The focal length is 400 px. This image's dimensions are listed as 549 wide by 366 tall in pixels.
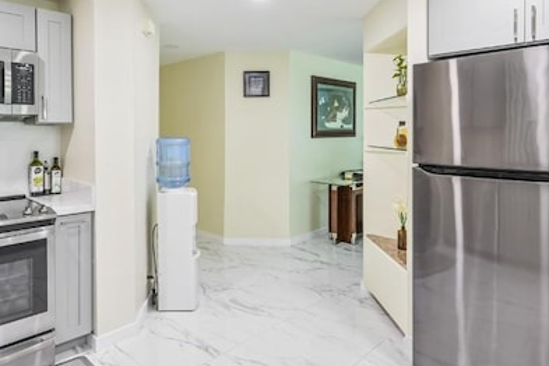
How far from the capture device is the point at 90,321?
257cm

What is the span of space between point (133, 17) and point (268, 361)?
2.45 m

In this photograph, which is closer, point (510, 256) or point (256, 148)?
point (510, 256)

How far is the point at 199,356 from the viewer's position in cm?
261

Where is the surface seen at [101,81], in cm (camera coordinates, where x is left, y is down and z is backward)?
(115, -67, -244)

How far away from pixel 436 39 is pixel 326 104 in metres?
3.05

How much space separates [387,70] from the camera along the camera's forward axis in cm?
349

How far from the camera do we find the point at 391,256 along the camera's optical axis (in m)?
3.16

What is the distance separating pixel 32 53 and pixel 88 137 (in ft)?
2.18

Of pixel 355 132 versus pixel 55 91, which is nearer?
pixel 55 91

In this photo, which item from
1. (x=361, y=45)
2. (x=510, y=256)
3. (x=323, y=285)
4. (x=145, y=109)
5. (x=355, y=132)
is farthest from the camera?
(x=355, y=132)

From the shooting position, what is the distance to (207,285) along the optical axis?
377cm

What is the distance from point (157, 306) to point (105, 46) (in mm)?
2074

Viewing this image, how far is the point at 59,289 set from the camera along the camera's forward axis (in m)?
2.40

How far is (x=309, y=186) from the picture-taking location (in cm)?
535

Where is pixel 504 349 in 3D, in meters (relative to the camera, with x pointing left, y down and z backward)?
(-1.11, 0.80, -2.22)

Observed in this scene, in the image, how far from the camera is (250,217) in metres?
5.05

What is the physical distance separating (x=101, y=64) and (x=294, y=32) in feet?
7.10

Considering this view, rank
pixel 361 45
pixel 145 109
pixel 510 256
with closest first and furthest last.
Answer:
pixel 510 256 < pixel 145 109 < pixel 361 45

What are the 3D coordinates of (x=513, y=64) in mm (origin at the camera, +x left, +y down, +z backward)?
(-1136, -581, -2022)

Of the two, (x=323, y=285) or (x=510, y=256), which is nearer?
(x=510, y=256)

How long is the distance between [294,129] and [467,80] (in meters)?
2.91

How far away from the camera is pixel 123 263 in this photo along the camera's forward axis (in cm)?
271
